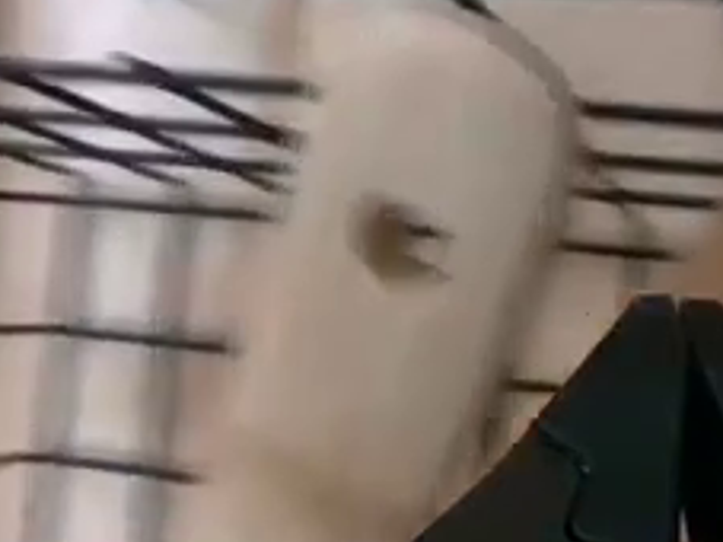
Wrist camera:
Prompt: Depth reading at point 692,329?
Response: about 3.7 inches

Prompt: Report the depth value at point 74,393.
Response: about 9.7 inches

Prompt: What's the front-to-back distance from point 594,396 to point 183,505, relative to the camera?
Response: about 6.1 inches

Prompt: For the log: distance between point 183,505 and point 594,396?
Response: about 6.6 inches

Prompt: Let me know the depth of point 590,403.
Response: about 3.1 inches

